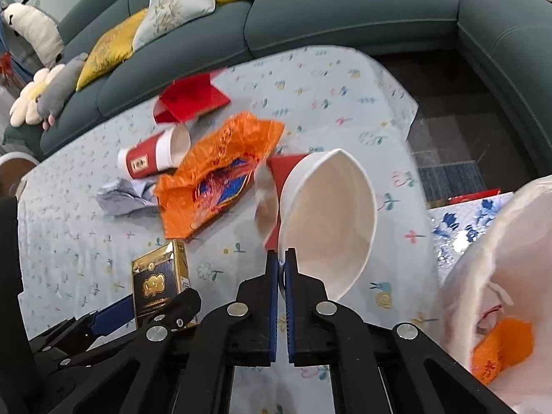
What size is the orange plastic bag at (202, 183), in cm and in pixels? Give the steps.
True span: about 14.3 cm
Edge pixels: (162, 221), (270, 120)
Span in the image = sqrt((270 - 162)^2 + (221 - 120)^2) = 148 px
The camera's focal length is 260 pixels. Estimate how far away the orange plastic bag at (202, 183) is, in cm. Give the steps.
Distance = focal length * true span / span in the image = 260 * 14.3 / 148 = 25.1 cm
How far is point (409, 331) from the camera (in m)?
0.06
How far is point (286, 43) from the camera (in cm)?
67.0
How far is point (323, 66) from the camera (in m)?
0.31
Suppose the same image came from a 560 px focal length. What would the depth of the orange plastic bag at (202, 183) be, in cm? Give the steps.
Distance = focal length * true span / span in the image = 560 * 14.3 / 148 = 54.1 cm
